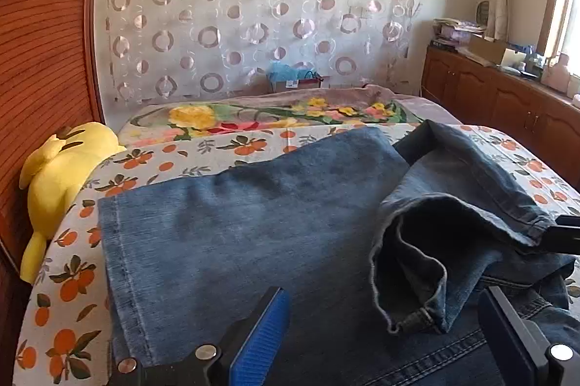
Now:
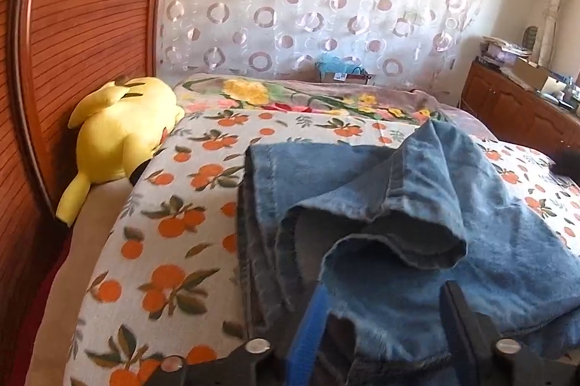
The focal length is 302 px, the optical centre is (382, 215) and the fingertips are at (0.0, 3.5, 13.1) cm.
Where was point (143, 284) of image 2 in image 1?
[49, 350]
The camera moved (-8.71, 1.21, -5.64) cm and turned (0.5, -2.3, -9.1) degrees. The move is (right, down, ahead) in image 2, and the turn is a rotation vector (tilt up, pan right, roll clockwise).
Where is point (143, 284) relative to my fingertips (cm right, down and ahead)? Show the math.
Same point in image 1: (49, 350)
Lens distortion: too large to triangulate
Depth ~ 16.0 cm
Right of the camera ~ -17.0 cm
Down from the camera ~ 4.9 cm
From the fingertips = (right, down, depth) - fingertips = (-17.0, 4.9, 16.0) - (0.0, 3.5, 13.1) = (-17.0, 1.4, 2.9) cm
Between the fingers? no
